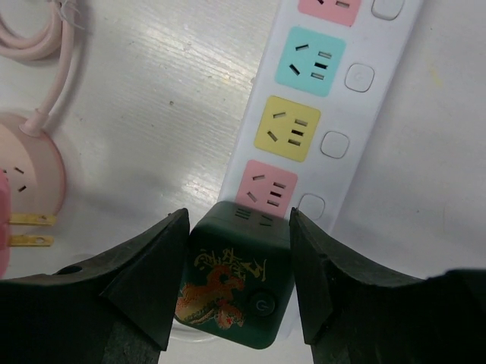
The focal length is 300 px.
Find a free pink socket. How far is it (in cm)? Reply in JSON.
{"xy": [269, 189], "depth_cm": 19.4}
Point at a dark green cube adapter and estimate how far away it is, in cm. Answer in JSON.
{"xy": [236, 284], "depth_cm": 14.3}
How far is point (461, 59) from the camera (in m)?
0.193
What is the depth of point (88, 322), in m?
0.060
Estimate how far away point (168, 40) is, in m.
0.213
